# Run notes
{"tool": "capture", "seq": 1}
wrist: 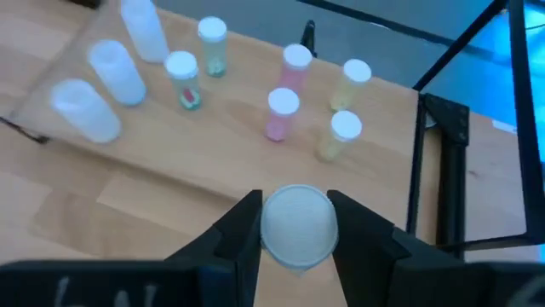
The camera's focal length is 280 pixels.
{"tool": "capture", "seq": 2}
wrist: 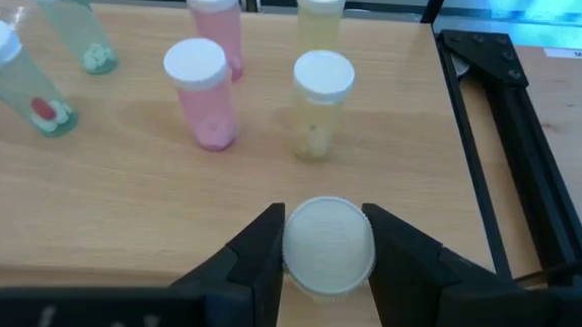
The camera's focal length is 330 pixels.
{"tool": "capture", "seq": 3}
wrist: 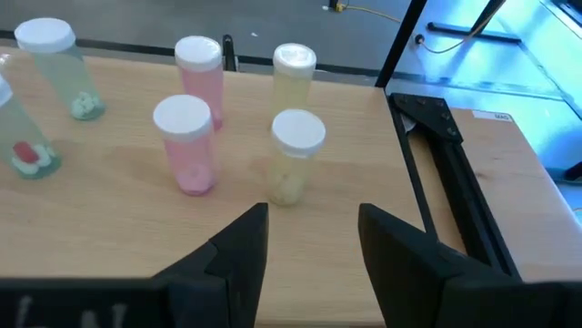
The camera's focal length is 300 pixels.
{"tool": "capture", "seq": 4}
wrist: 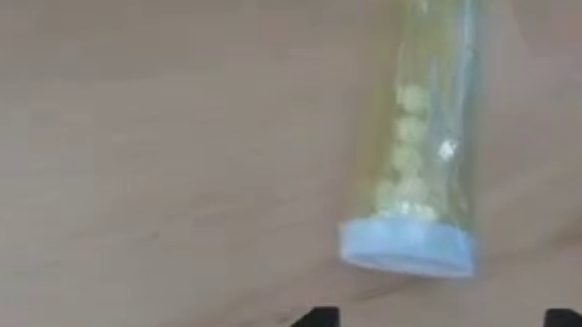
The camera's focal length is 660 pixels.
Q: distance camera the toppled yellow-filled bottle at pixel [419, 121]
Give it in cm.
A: 14.6 cm.
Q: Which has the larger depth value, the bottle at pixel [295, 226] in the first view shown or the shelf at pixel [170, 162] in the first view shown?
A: The shelf.
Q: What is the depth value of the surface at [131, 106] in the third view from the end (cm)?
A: 20.6 cm.
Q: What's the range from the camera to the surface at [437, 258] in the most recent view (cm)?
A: 13.3 cm.
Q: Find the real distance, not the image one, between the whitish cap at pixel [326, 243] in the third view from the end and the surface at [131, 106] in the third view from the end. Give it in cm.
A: 16.9 cm.
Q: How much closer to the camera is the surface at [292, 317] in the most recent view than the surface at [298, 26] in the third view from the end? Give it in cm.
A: 5.2 cm.
